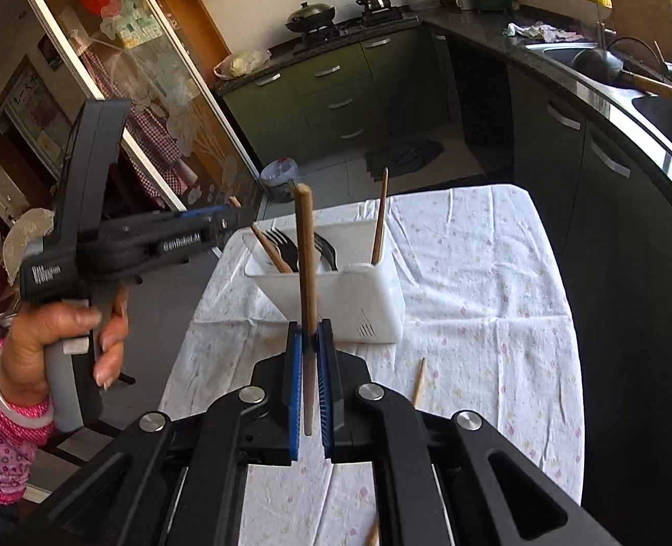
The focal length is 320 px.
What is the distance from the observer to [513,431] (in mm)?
269

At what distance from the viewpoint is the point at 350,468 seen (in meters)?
0.307

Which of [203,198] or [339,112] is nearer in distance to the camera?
[203,198]

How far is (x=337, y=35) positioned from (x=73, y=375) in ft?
6.515

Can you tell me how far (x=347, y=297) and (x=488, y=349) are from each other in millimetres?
187

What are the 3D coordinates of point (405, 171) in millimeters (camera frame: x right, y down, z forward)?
(419, -592, 1773)

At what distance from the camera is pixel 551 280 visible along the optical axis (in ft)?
1.158

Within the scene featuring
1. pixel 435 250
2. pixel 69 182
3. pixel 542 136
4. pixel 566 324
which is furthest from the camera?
pixel 542 136

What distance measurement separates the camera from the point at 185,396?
431 mm

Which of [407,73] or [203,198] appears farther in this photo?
[407,73]

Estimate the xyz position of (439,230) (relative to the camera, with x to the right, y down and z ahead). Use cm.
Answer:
(16.2, -6.5, 47.6)

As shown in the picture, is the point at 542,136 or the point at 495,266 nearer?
the point at 495,266

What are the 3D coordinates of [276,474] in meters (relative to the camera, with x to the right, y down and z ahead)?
(-0.065, 0.246, 0.322)

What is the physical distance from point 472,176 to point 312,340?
169.0cm

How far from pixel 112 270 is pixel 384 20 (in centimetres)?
198.1

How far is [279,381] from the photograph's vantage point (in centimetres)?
9.1

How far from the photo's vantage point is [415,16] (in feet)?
4.390

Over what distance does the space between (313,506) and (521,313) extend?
0.336 metres

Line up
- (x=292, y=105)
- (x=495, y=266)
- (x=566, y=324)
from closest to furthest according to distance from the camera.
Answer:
(x=566, y=324), (x=495, y=266), (x=292, y=105)

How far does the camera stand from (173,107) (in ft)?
3.978

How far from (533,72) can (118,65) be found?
1.466 meters

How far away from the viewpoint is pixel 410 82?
5.187 feet

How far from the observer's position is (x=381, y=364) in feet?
1.235
